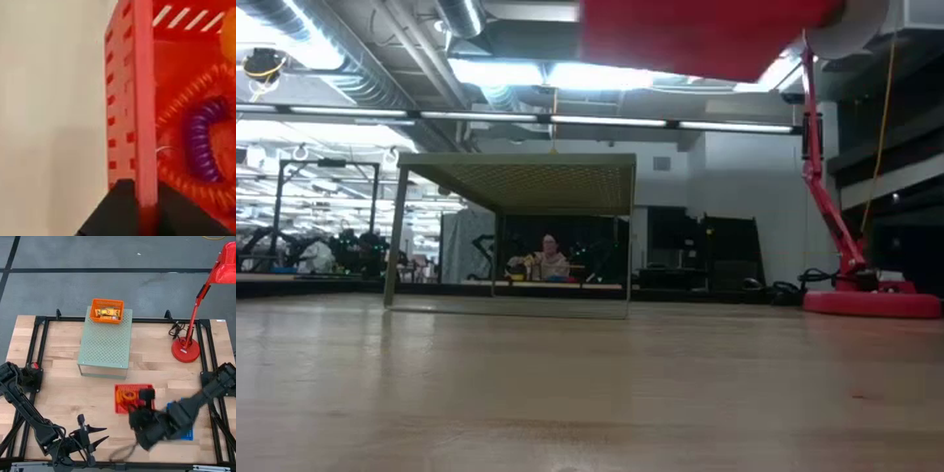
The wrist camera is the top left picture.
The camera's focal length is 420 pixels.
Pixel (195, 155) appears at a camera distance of 6.1in.
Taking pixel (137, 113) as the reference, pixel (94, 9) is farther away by 9.9in.
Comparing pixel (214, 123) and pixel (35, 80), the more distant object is pixel (35, 80).
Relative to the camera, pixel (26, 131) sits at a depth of 12.0in.
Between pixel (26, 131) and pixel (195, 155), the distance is 7.1in.
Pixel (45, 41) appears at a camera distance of 12.8in.
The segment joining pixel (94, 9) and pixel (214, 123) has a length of 8.5in.
